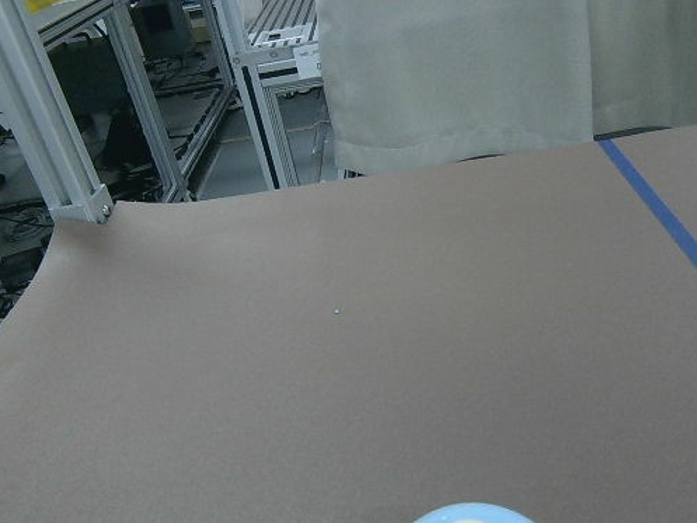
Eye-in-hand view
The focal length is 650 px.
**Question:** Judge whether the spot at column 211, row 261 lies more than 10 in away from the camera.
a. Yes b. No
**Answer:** a

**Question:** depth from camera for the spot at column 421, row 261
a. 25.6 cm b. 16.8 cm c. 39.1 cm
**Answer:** c

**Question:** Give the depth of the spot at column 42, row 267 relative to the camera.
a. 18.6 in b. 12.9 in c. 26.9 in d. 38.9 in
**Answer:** a

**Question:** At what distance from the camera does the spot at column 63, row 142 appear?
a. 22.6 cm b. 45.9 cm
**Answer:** b

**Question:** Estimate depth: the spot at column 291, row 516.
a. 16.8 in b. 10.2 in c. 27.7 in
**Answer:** b

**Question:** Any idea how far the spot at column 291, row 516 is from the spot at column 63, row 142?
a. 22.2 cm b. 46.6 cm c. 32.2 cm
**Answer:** c

